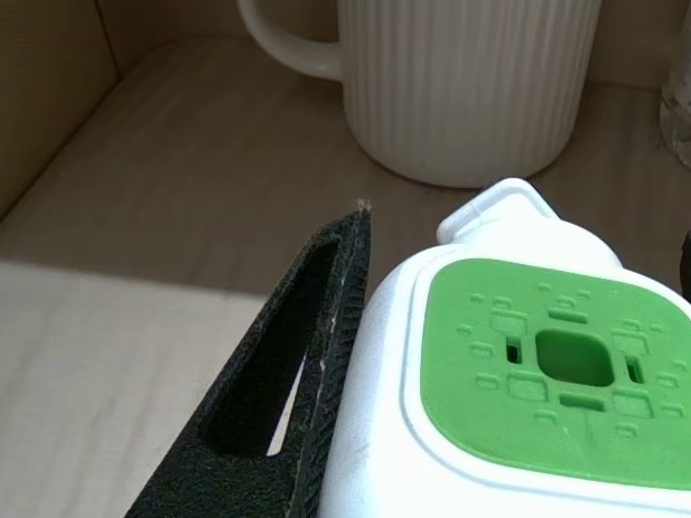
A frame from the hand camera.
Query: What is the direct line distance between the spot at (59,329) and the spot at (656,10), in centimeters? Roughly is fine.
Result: approx 24 cm
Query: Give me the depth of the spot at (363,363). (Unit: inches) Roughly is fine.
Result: About 3 in from the camera.
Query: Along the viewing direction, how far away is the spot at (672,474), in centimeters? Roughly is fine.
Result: The depth is 7 cm.
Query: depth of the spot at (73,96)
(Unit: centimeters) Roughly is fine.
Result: It's roughly 29 cm from the lens.
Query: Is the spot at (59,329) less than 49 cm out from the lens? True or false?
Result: true
